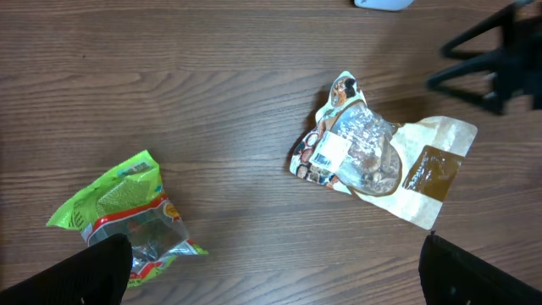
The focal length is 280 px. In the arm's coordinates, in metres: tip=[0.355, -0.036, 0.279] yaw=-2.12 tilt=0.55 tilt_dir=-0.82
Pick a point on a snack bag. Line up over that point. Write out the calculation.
Snack bag: pixel (383, 161)
Going straight down, the gripper lands at: (238, 191)
Error right in the image ≈ 0.193 m
Error up in the image ≈ 0.043 m
Image right, in the arm's axes = (cos(yaw), sin(yaw)) = (cos(-2.12), sin(-2.12)) = (-0.522, -0.853)
Image up, in the arm's axes = (-sin(yaw), cos(yaw)) = (0.853, -0.522)
Move = error right × image right + error up × image up = 0.193 × (-0.522, -0.853) + 0.043 × (0.853, -0.522) = (-0.064, -0.187) m
Target = tip + move = (0.355, -0.036) + (-0.064, -0.187) = (0.291, -0.223) m
Length of the move = √((-0.064)² + (-0.187)²) = 0.198 m
Already lined up (within 0.02 m)? 0.198 ≥ 0.02, so no
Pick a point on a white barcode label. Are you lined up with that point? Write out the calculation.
White barcode label: pixel (328, 157)
Going straight down, the gripper lands at: (238, 191)
Error right in the image ≈ 0.116 m
Error up in the image ≈ 0.048 m
Image right, in the arm's axes = (cos(yaw), sin(yaw)) = (cos(-2.12), sin(-2.12)) = (-0.522, -0.853)
Image up, in the arm's axes = (-sin(yaw), cos(yaw)) = (0.853, -0.522)
Move = error right × image right + error up × image up = 0.116 × (-0.522, -0.853) + 0.048 × (0.853, -0.522) = (-0.020, -0.124) m
Target = tip + move = (0.355, -0.036) + (-0.020, -0.124) = (0.335, -0.160) m
Length of the move = √((-0.020)² + (-0.124)²) = 0.126 m
Lined up (within 0.02 m)? 0.126 ≥ 0.02, so no
